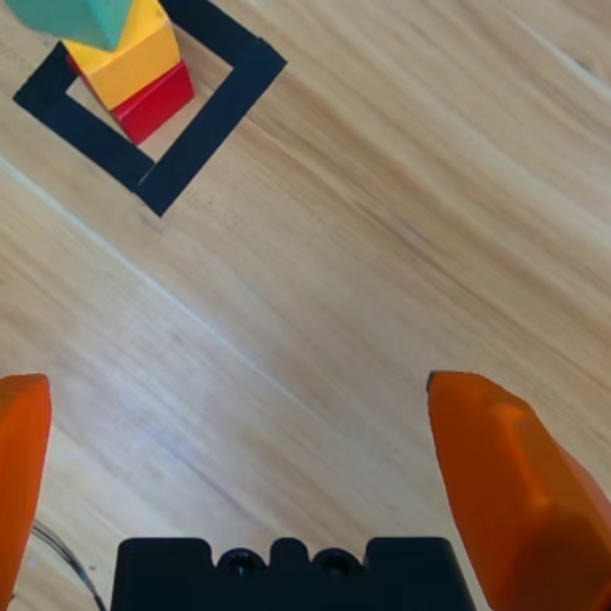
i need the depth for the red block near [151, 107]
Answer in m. 0.315 metres.
